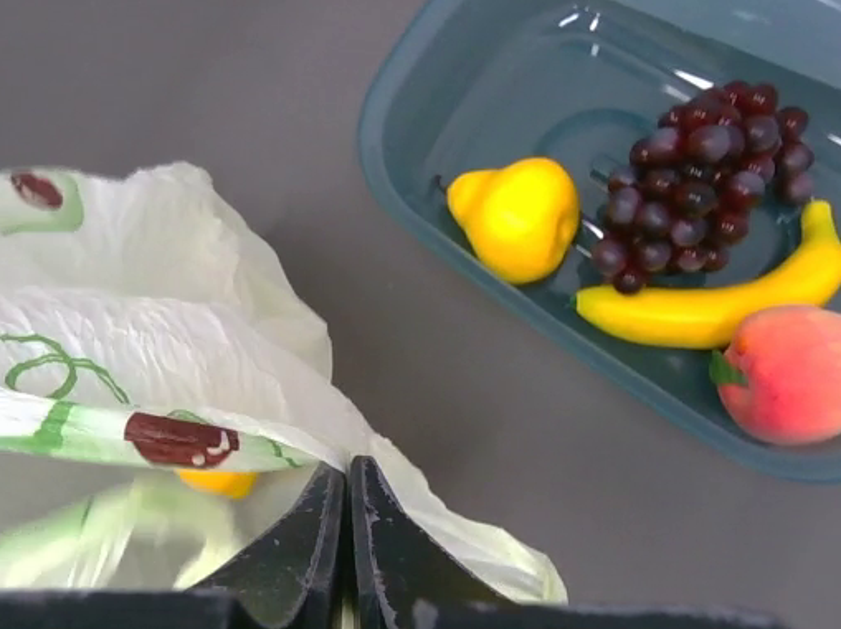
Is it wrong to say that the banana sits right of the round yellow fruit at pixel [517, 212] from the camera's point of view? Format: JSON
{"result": "no"}
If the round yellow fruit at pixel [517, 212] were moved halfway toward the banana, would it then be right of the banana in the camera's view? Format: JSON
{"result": "no"}
